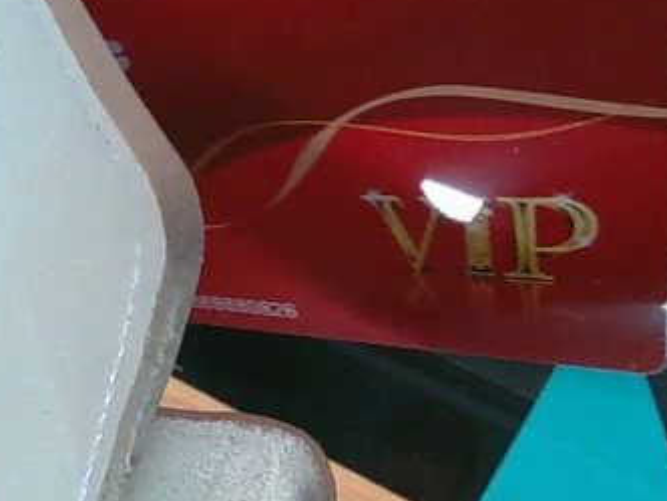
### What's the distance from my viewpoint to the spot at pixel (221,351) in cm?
Approximately 13.6 cm

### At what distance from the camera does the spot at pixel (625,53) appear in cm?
Approximately 8.3 cm

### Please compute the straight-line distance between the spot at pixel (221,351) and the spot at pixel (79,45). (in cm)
Approximately 7.7 cm

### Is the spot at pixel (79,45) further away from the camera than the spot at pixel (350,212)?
No

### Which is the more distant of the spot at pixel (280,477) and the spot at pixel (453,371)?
The spot at pixel (453,371)

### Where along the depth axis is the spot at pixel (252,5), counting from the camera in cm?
Approximately 9.8 cm

